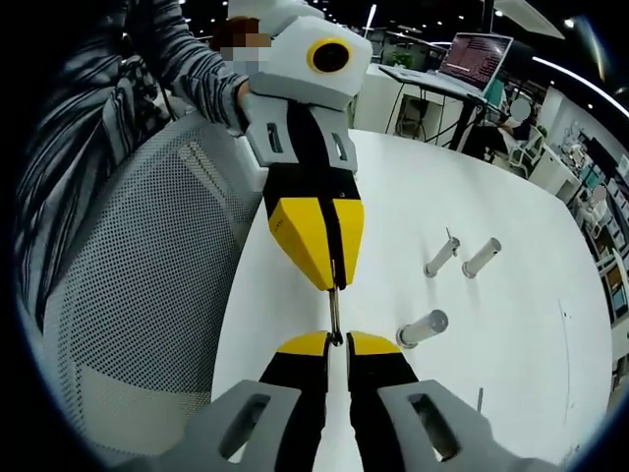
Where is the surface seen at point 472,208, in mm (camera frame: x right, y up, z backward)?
(273, 58, -319)

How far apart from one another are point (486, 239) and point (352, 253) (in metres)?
0.308

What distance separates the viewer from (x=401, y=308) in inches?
8.19

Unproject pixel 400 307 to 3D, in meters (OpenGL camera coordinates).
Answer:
(0.080, -0.073, -0.209)

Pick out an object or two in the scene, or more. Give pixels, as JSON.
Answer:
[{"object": "thin cotter pin", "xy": [335, 314]}, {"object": "grey mesh chair", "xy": [147, 295]}]

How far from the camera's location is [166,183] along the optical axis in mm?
172

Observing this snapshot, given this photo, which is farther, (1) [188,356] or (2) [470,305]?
(2) [470,305]

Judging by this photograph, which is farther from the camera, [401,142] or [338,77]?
[401,142]

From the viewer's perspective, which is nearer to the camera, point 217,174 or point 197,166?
point 197,166

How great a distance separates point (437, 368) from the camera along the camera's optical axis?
16.5 centimetres

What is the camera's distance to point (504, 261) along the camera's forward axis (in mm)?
252

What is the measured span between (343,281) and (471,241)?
276mm

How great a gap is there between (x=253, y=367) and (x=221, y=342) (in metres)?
0.042

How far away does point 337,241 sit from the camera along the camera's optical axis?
0.355 feet

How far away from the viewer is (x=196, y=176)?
0.212 m

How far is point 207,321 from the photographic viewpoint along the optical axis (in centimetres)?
20.2

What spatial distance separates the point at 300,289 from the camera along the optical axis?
21.6 centimetres

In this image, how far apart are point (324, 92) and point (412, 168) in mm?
309
